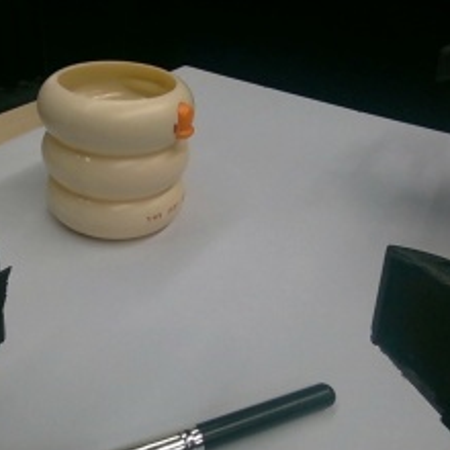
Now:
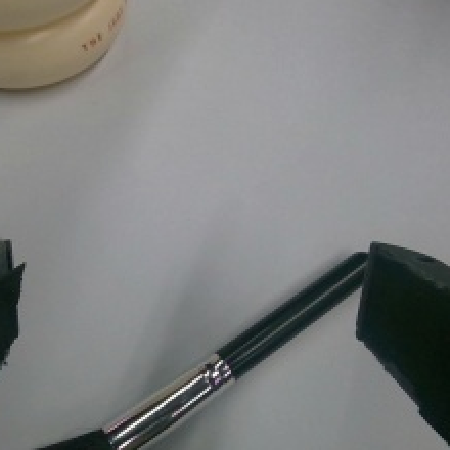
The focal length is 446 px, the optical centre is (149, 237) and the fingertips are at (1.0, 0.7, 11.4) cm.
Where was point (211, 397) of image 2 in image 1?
out of view
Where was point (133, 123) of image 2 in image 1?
[171, 272]
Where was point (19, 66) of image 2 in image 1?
[103, 223]
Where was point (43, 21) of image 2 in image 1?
[125, 197]
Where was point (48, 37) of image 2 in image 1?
[126, 209]
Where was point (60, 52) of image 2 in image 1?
[132, 219]
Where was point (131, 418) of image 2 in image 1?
out of view
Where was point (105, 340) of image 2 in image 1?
[110, 399]
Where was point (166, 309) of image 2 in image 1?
[163, 389]
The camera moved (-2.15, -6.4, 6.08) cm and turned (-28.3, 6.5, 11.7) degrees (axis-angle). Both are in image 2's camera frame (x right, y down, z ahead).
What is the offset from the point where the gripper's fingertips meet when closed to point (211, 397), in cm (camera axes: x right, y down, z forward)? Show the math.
Match in image 1: out of view, so can't triangulate
Depth ≈ 15.3 cm
Right of the camera = (x - centre x) · depth / focal length = (211 - 149) · 15.3 / 446 = 2.1 cm
Down from the camera = (y - centre y) · depth / focal length = (397 - 237) · 15.3 / 446 = 5.5 cm
Offset = (right, down, depth) - fingertips = (2.1, 5.5, 15.3) - (1.0, 0.7, 11.4) = (1.1, 4.8, 3.9) cm
Between the fingers? no
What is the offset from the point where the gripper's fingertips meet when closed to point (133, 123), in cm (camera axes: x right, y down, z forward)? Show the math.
Match in image 1: (171, 272)
Lens distortion: small
With the camera's turn undone = (171, 272) rotated by (28.3, -6.5, -11.7) degrees = (102, 41)
Parallax in y = 41 - 123 = -82 px
Pixels from centre = 41 - 237 = -196 px
Depth = (focal length · move down - pixels from centre · move ahead) / parallax = (446 · (-6.4) - (-196) · 6.08) / (-82) = (-2854.4 - (-1191.68)) / (-82) = -1662.72 / (-82) = 20.3 cm
Right of the camera = (x - centre x) · depth / focal length = (133 - 149) · 20.3 / 446 = -0.7 cm
Down from the camera = (y - centre y) · depth / focal length = (123 - 237) · 20.3 / 446 = -5.2 cm
Offset = (right, down, depth) - fingertips = (-0.7, -5.2, 20.3) - (1.0, 0.7, 11.4) = (-1.7, -5.9, 8.9) cm
Between the fingers? no
